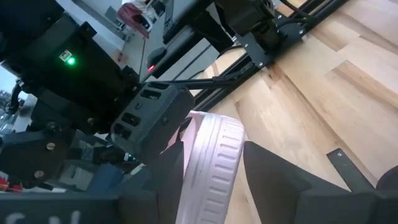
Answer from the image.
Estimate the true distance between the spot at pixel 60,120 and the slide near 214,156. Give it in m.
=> 0.113 m
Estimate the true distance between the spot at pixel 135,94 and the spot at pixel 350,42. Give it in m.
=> 0.417 m
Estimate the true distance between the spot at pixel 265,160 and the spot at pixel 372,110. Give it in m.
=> 0.323 m
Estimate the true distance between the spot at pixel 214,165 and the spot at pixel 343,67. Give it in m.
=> 0.377 m
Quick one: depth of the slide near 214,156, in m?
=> 0.109 m
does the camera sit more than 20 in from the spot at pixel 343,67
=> No
